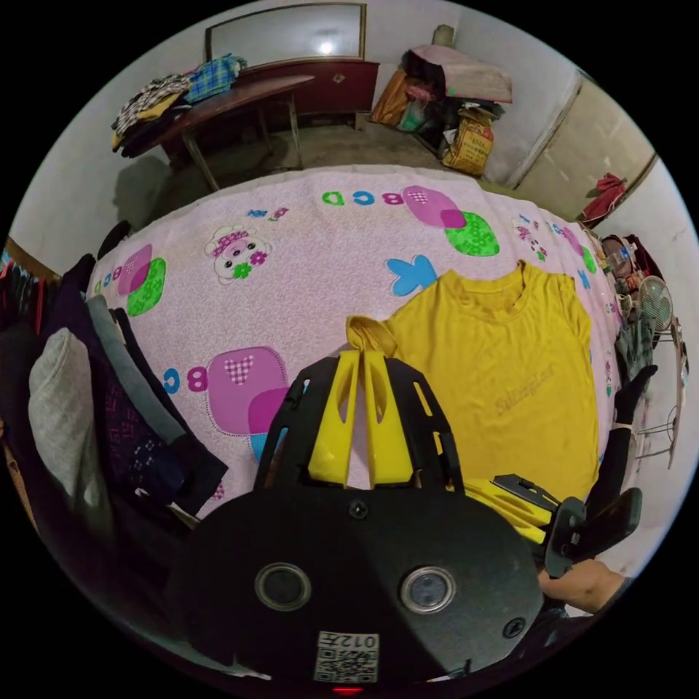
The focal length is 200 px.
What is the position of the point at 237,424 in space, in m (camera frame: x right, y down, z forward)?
(-0.152, 0.093, 0.241)

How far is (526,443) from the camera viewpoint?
0.252 metres

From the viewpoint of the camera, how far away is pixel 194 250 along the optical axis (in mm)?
275

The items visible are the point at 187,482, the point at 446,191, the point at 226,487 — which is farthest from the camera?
the point at 446,191

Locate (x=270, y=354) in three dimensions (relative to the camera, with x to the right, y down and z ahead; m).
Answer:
(-0.106, 0.000, 0.258)

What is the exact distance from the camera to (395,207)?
12.09 inches

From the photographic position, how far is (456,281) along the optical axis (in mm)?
285

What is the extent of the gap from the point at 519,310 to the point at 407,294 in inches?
8.58

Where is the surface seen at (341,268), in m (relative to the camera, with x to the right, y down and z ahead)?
(-0.015, -0.125, 0.282)

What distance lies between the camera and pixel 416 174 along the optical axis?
32.8 cm

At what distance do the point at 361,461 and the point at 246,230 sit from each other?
39.8cm

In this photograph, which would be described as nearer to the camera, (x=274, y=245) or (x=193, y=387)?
(x=193, y=387)

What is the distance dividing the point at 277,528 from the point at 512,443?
1.193ft

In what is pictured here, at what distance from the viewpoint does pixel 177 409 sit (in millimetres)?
235

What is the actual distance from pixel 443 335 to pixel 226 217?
42.5cm

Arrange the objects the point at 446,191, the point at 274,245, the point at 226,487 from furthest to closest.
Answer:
the point at 446,191, the point at 274,245, the point at 226,487

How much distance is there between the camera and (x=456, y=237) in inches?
12.06

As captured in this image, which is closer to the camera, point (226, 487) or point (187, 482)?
point (187, 482)

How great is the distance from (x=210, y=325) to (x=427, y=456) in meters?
0.313

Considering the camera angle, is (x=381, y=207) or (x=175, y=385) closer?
(x=175, y=385)

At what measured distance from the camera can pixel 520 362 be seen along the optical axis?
27.3 cm

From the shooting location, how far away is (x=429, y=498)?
0.159 ft

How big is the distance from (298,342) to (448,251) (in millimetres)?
285
